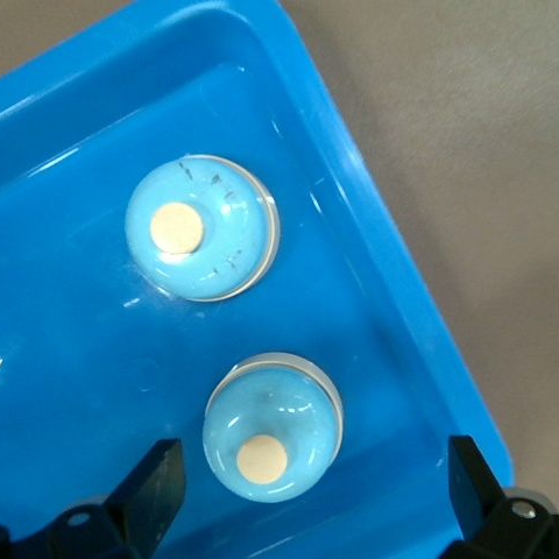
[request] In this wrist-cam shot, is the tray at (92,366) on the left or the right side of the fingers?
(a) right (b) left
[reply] (b) left
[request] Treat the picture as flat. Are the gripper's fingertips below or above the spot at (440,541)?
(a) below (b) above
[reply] (b) above
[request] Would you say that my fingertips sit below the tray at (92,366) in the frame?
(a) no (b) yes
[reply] (b) yes
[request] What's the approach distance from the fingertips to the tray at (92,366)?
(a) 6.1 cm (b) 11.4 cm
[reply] (a) 6.1 cm
